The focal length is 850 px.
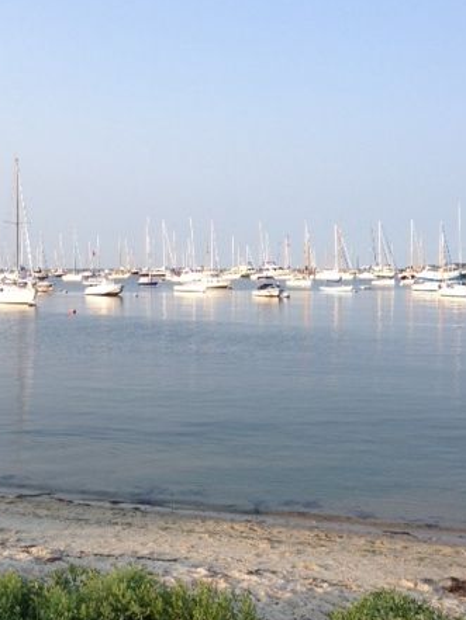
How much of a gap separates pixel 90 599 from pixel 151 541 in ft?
15.6

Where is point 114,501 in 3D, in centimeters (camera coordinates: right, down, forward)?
(-218, 353, 1554)

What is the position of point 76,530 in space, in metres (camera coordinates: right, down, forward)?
(-2.37, 3.36, 12.79)

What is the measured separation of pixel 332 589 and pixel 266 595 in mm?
887

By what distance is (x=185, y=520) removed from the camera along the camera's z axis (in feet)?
46.4

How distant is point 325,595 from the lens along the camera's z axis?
908 centimetres

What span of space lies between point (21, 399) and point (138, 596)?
867 inches

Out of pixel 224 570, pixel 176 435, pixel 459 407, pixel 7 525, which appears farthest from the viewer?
pixel 459 407

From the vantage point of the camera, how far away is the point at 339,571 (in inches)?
413

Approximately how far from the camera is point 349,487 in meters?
16.7

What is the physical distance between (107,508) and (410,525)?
205 inches

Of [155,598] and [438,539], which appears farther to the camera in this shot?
[438,539]

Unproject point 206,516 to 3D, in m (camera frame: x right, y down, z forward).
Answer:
(-0.46, 3.57, 14.57)

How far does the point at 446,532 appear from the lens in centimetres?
1390

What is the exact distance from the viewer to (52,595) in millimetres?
7316

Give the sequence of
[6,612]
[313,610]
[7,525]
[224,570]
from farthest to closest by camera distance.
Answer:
[7,525] > [224,570] > [313,610] > [6,612]

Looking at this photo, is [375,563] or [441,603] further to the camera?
[375,563]

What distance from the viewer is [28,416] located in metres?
25.0

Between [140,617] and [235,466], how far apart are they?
11.5 meters

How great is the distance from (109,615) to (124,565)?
8.59 feet

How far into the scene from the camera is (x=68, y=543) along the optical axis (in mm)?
11754

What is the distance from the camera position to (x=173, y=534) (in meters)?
12.7
